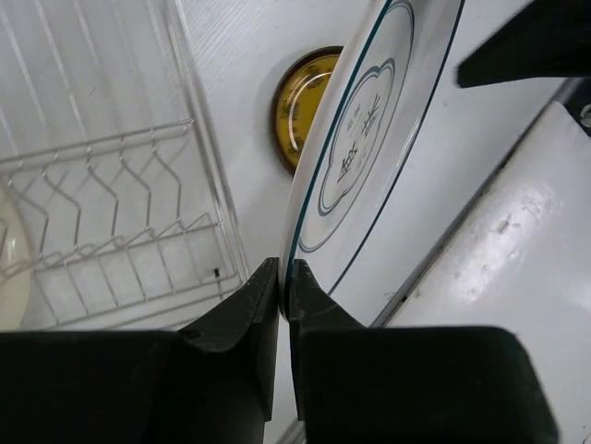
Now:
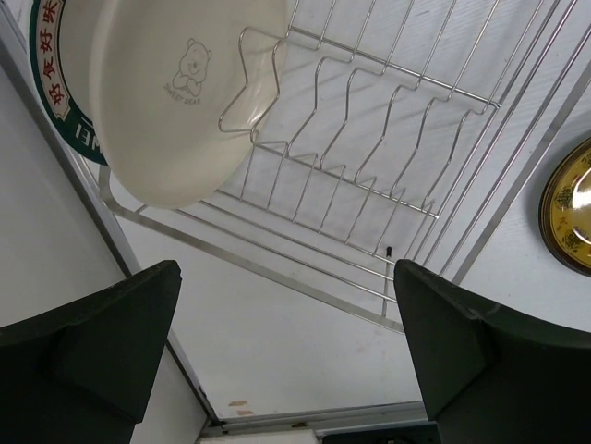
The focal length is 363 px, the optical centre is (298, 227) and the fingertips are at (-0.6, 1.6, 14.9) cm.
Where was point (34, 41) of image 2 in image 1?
out of view
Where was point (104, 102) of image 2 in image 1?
out of view
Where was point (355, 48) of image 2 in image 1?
[53, 147]
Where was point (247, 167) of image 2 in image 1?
[42, 297]
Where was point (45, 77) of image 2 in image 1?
out of view
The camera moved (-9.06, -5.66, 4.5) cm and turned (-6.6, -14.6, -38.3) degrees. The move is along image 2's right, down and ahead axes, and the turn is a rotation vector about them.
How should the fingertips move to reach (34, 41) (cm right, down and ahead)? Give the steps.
Same point in image 1: out of view, so can't triangulate
Depth ~ 19.6 cm
Right of the camera ~ -14.4 cm
Down from the camera ~ -10.2 cm
From the fingertips = (right, down, depth) - fingertips = (-14.4, -10.2, 19.6) - (-0.6, 1.6, 14.9) = (-13.8, -11.8, 4.7) cm
Would closing now pinch that exact spot? no
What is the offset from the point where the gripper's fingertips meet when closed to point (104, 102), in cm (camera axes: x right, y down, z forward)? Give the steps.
Same point in image 1: out of view, so can't triangulate
Depth ~ 18.2 cm
Right of the camera = (x - centre x) * depth / focal length = (104 - 298) * 18.2 / 363 = -9.7 cm
Down from the camera = (y - centre y) * depth / focal length = (102 - 227) * 18.2 / 363 = -6.3 cm
From the fingertips = (right, down, depth) - fingertips = (-9.7, -6.3, 18.2) - (-0.6, 1.6, 14.9) = (-9.1, -7.9, 3.3) cm
Would closing now pinch that exact spot? no
